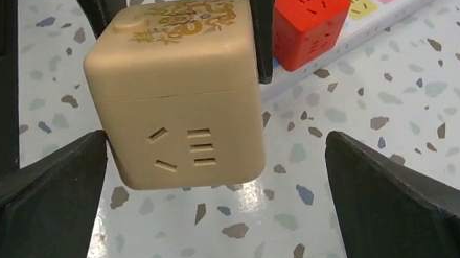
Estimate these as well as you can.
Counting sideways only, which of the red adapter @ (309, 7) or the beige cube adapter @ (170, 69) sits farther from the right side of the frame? The beige cube adapter
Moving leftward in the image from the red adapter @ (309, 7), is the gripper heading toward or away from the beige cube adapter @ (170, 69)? Toward
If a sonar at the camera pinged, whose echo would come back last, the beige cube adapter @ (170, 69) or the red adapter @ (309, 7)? The red adapter
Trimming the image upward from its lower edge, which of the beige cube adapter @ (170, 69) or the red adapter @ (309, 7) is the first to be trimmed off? The beige cube adapter
